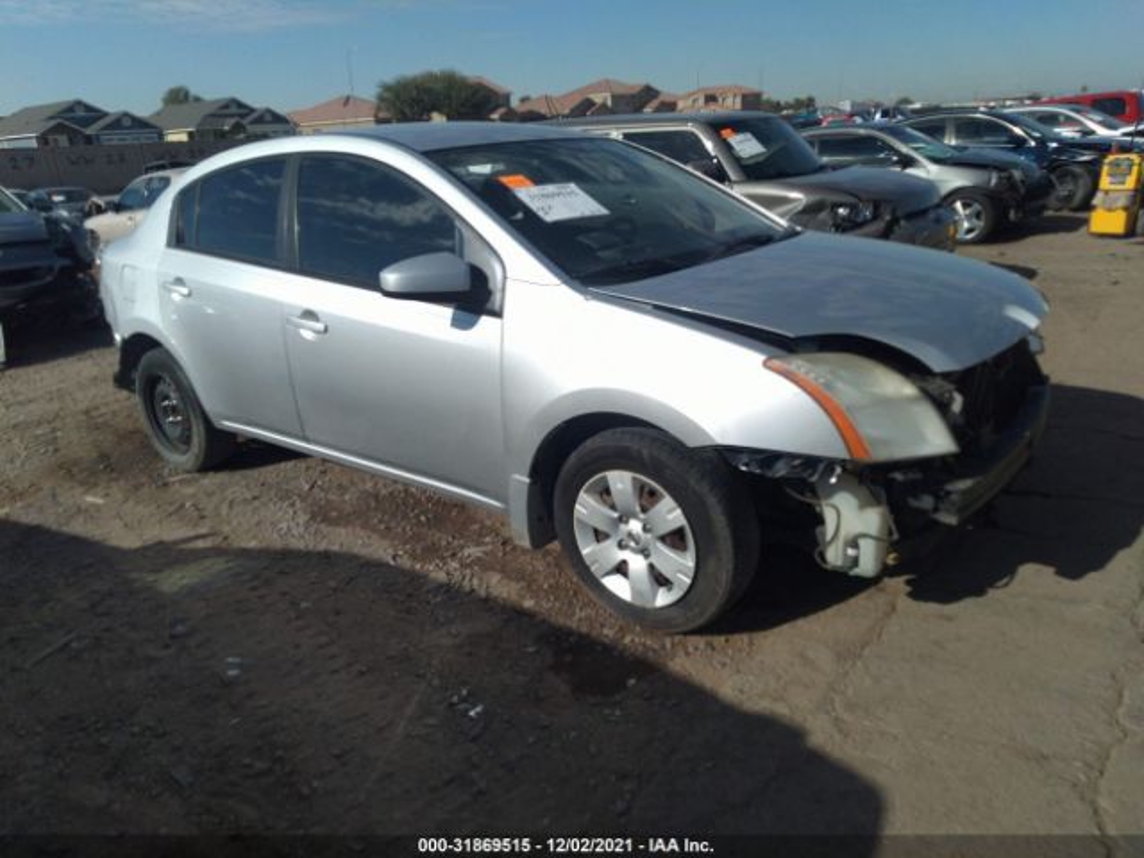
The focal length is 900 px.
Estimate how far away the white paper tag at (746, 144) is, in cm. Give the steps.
Edges: (727, 138), (766, 152)
Actual size ≈ 37.3 cm
Apparent size = √((766 − 727)² + (152 − 138)²) = 41 px
Depth = focal length × actual size ÷ apparent size = 900 × 37.3 ÷ 41 = 818.8 cm
